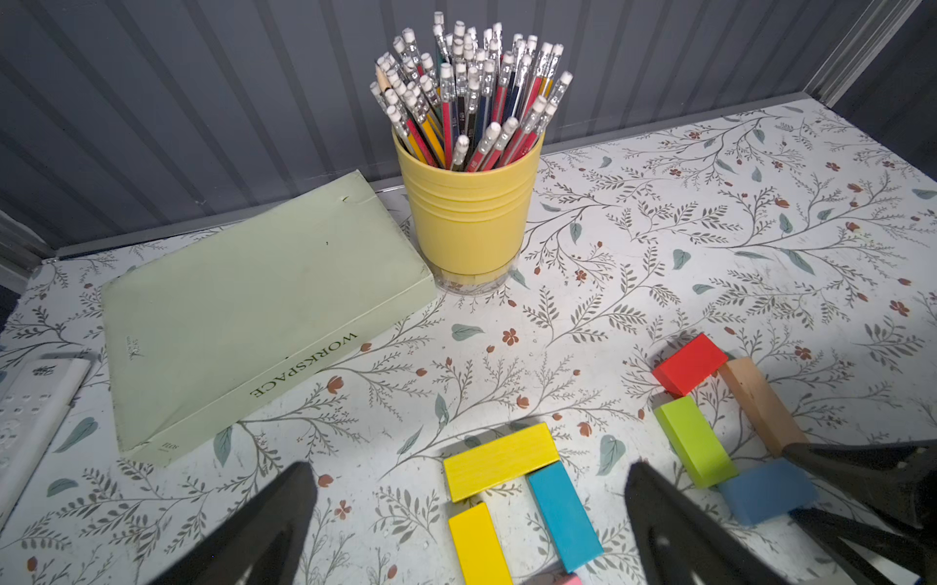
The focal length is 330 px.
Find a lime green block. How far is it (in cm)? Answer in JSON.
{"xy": [710, 468], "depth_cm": 25.4}
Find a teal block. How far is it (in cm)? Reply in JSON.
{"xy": [577, 543], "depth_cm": 23.2}
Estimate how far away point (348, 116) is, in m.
0.404
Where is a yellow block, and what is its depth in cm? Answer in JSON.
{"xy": [522, 452], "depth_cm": 26.2}
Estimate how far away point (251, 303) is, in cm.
30.6
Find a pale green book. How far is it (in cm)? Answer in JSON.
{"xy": [235, 315], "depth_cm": 29.9}
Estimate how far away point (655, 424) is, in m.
0.284
